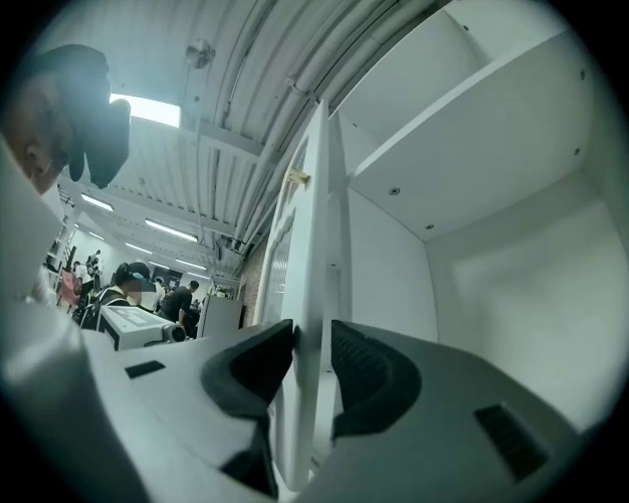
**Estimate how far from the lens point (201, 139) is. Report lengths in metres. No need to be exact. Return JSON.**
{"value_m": 0.99}

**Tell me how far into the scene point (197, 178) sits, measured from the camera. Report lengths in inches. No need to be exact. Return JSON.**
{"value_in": 64}

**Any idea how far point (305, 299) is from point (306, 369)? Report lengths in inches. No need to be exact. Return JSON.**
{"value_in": 2}

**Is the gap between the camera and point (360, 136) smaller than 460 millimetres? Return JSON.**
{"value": true}

